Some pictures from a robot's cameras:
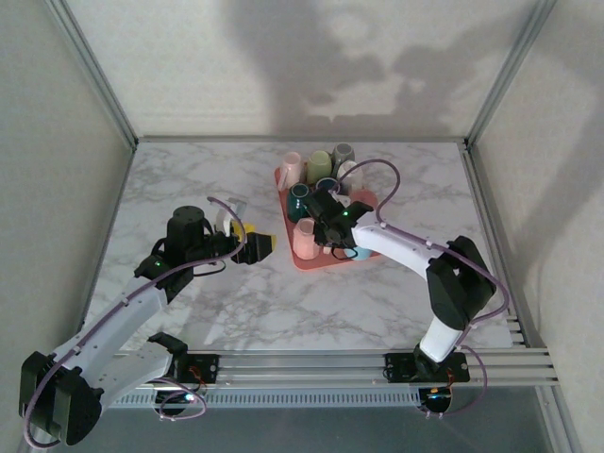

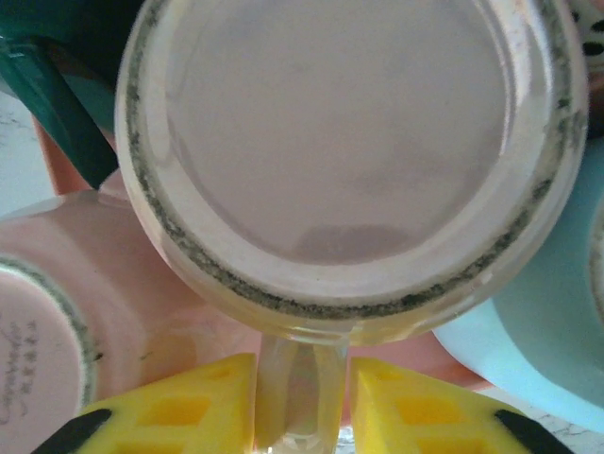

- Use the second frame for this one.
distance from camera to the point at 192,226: 6 cm
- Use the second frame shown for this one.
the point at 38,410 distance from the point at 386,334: 7 cm
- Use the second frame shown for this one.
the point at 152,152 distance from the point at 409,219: 4 cm
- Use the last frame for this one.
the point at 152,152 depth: 6 cm
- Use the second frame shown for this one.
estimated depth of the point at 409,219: 6 cm
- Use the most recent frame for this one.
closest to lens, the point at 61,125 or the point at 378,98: The point at 378,98
